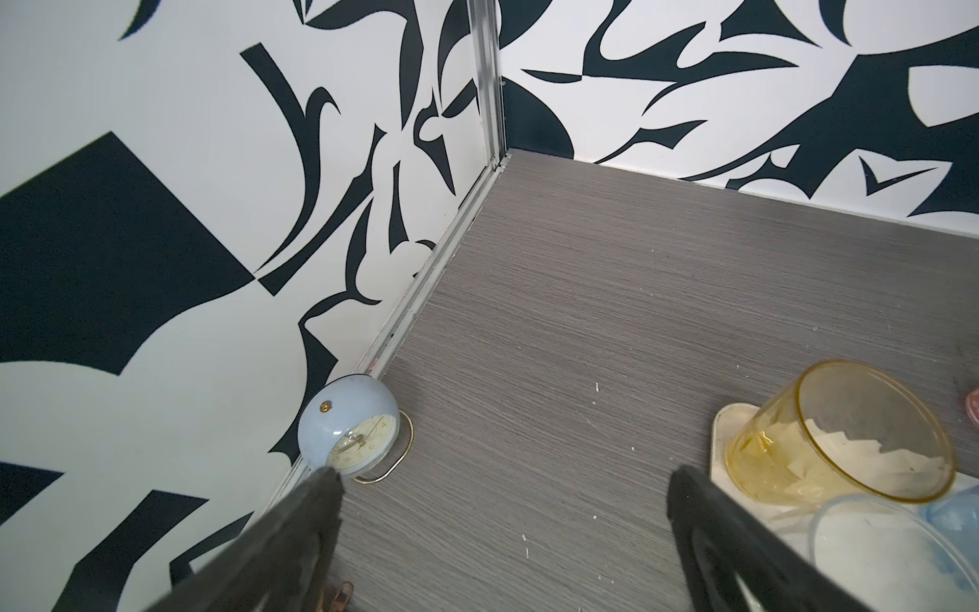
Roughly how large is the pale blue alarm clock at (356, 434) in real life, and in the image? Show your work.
Physical size ≈ 8.7 cm
Edge pixels: (316, 394), (380, 459)
Size in the image = sqrt((380 - 316)^2 + (459 - 394)^2) = 91 px
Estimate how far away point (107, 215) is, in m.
0.204
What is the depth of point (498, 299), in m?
0.460
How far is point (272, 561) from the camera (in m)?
0.064
